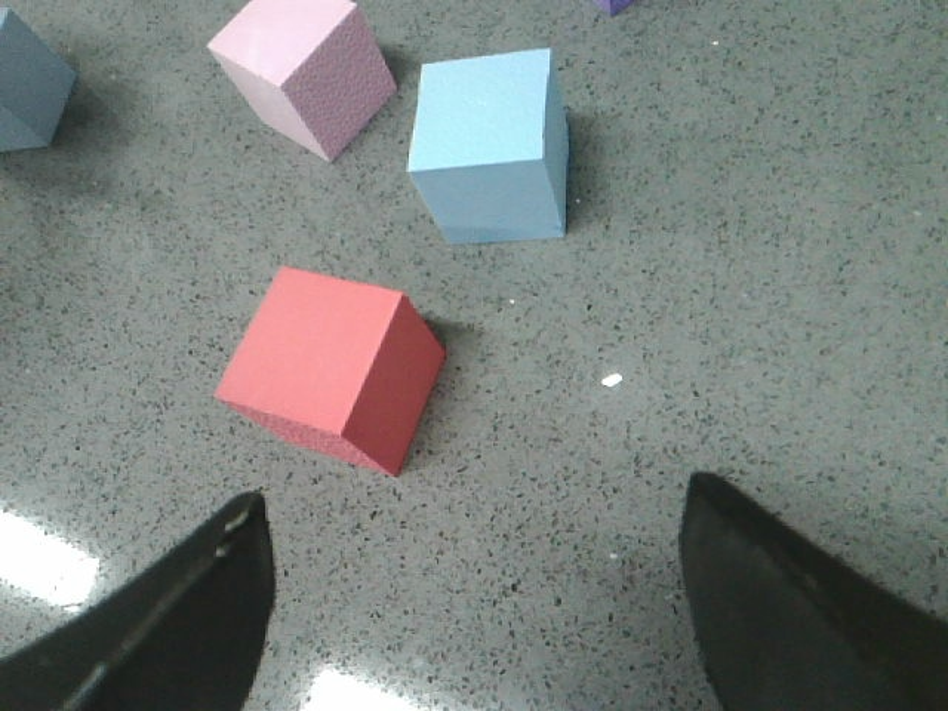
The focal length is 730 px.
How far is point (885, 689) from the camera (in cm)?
6.2
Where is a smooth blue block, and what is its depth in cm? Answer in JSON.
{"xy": [489, 154], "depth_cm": 30.3}
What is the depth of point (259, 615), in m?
0.107
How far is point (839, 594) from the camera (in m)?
0.079
